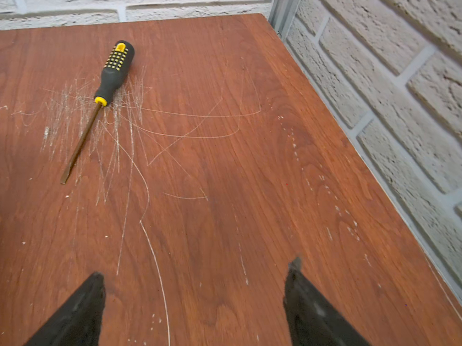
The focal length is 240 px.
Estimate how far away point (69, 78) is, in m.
0.301
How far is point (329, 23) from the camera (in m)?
0.369
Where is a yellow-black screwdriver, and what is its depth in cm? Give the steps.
Location: (114, 72)
Edges: (60, 183), (129, 43)
Apparent span = √((129 - 60)² + (183 - 43)²) = 156 px
True span ≈ 18.2 cm
Depth = focal length × true span / apparent span = 240 × 18.2 / 156 = 28.0 cm
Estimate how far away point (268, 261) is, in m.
0.206
